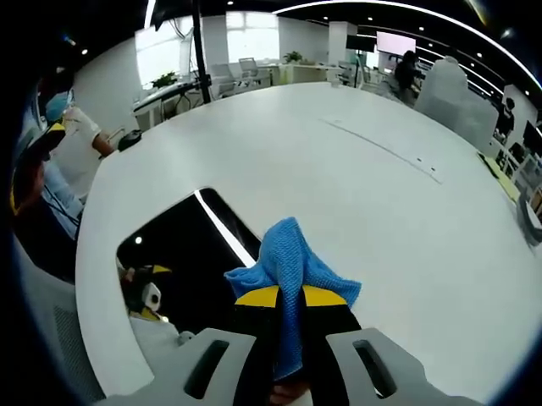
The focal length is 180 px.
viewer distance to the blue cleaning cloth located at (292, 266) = 114 mm
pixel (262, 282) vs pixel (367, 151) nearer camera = Pixel (262, 282)
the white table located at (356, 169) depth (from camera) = 235 mm
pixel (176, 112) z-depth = 2466 mm
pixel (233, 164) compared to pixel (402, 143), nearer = Pixel (233, 164)
